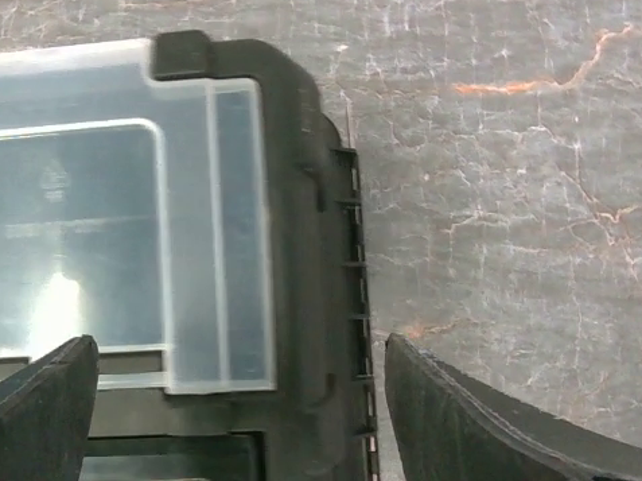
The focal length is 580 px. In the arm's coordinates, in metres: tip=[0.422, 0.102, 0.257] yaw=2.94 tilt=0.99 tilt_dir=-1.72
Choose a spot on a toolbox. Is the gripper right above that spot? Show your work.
Toolbox: at (98, 190)
Where the gripper would land: (250, 347)
Error right in the picture ≈ -0.050 m
Error up in the picture ≈ 0.052 m
Picture right, in the arm's axes = (cos(yaw), sin(yaw)) = (cos(2.94), sin(2.94)) = (-0.980, 0.200)
Picture up, in the arm's axes = (-sin(yaw), cos(yaw)) = (-0.200, -0.980)
Move = error right × picture right + error up × picture up = -0.050 × (-0.980, 0.200) + 0.052 × (-0.200, -0.980) = (0.039, -0.061) m
Target = tip + move = (0.422, 0.102) + (0.039, -0.061) = (0.461, 0.041) m
Length of the move = √(0.039² + (-0.061)²) = 0.072 m
Lined up (within 0.02 m)? 0.072 ≥ 0.02, so no
